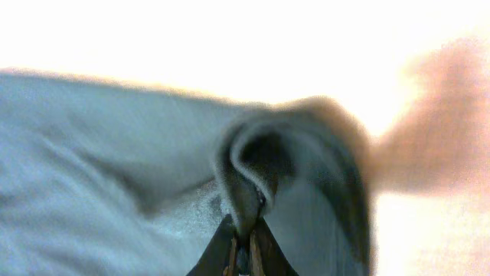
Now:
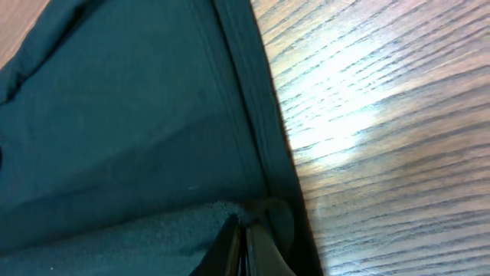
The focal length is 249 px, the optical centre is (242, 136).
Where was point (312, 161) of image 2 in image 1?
out of view
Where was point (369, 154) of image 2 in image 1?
out of view
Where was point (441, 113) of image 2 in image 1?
out of view
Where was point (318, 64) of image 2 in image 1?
out of view
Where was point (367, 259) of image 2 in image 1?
out of view
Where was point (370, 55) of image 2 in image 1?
out of view
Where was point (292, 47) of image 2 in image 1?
out of view
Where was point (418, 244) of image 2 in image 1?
out of view
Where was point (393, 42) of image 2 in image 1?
out of view
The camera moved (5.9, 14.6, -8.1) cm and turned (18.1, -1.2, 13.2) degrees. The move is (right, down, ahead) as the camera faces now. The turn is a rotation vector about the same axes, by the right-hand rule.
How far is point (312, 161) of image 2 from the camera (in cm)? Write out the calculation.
Same point in image 1: out of view, so can't triangulate
Depth by eye ≈ 15.5 cm
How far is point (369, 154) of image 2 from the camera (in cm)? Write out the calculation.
Same point in image 1: out of view, so can't triangulate
Depth by eye ≈ 14.1 cm
